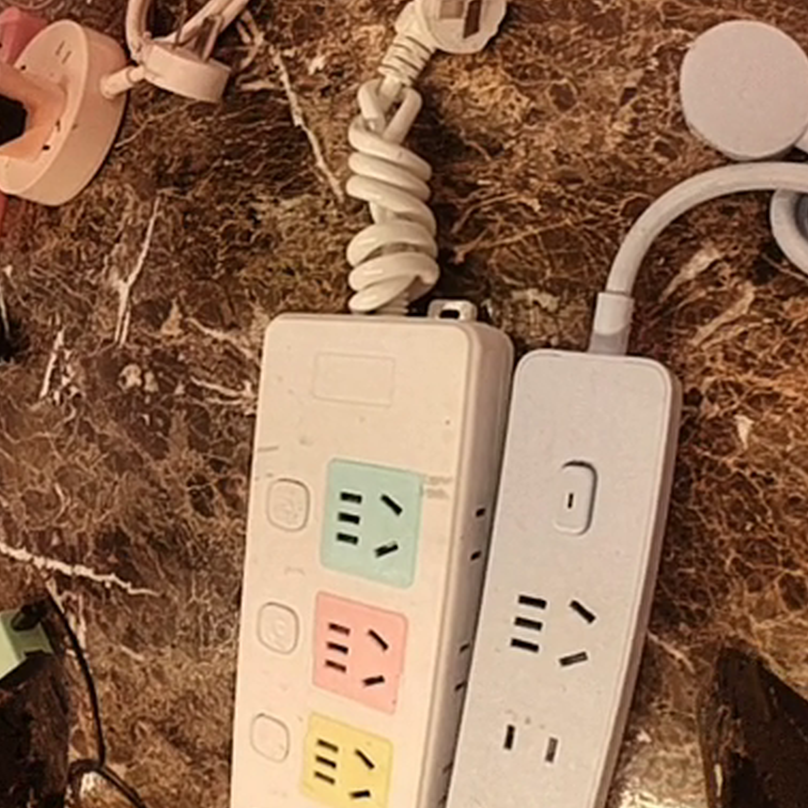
In the direction the gripper is pointing, how far off is the white power strip at (360, 567)? (Unit: cm) A rough figure will do. Spell it out.
ten centimetres

